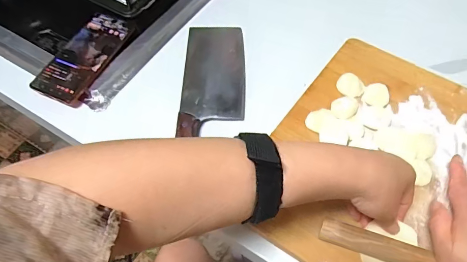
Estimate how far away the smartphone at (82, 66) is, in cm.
50.9
